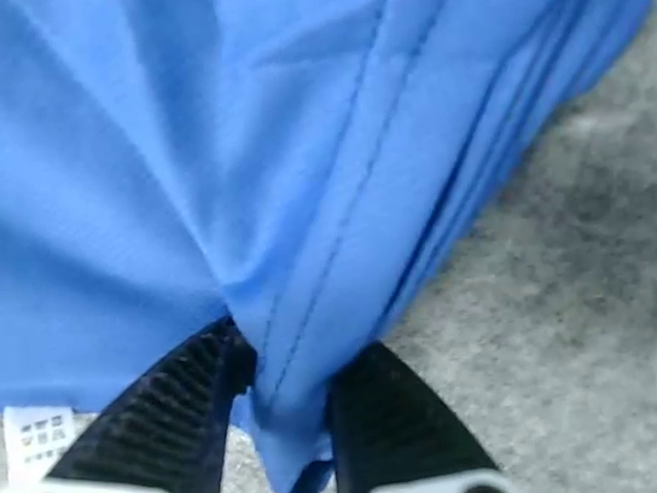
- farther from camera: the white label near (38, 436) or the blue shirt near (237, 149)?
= white label
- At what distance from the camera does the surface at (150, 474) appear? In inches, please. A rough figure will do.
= 3
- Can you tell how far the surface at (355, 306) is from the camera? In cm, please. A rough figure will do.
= 10
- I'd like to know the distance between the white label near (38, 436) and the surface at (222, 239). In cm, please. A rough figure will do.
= 8
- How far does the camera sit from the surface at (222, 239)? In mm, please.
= 106
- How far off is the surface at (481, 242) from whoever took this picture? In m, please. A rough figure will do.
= 0.11
